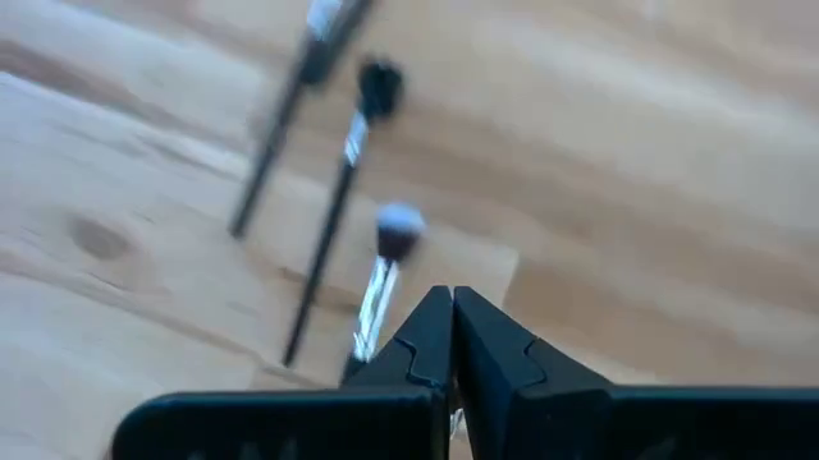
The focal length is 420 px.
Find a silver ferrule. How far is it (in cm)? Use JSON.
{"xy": [385, 268], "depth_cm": 19.5}
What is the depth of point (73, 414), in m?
0.21
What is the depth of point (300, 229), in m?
0.20
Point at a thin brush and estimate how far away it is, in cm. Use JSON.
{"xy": [379, 77], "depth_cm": 19.4}
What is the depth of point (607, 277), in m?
0.19
